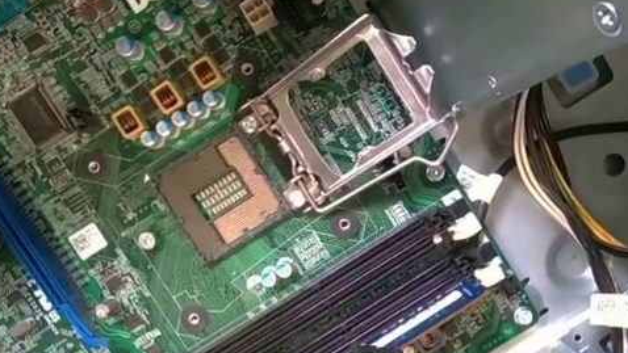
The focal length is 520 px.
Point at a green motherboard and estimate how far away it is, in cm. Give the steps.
Pixel: (58, 91)
Endpoints: (4, 28), (239, 327)
Apparent size = sqrt((239 - 4)^2 + (327 - 28)^2) = 380 px
True size ≈ 15.4 cm
Distance = focal length * true size / apparent size = 520 * 15.4 / 380 = 21.1 cm
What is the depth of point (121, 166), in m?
0.21
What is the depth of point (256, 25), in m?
0.20
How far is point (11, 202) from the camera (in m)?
0.21
